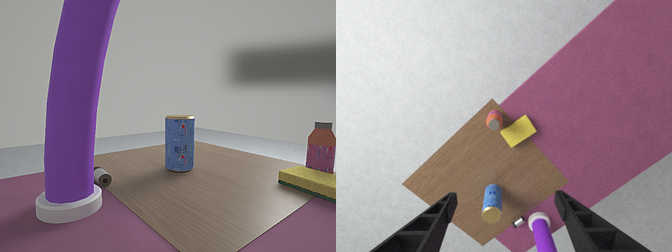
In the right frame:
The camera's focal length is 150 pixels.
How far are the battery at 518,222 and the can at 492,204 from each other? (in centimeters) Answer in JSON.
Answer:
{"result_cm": 21.3}
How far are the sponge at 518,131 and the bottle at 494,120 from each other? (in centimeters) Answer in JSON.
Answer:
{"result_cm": 13.1}
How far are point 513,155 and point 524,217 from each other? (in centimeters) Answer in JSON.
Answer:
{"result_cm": 29.5}
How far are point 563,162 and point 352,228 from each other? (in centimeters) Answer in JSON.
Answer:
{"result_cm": 222.7}
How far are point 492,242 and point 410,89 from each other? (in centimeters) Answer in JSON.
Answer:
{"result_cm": 174.4}
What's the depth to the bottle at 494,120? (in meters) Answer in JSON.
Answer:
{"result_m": 0.405}
